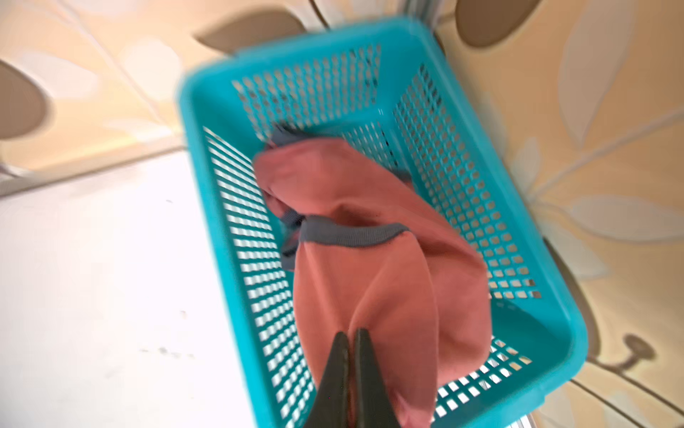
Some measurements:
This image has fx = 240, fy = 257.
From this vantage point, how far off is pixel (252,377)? 0.170 meters
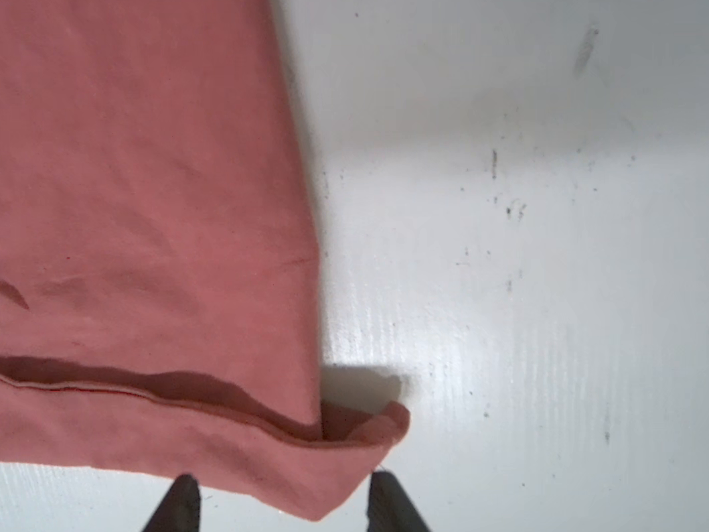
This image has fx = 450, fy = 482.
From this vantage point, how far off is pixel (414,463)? 0.202 meters
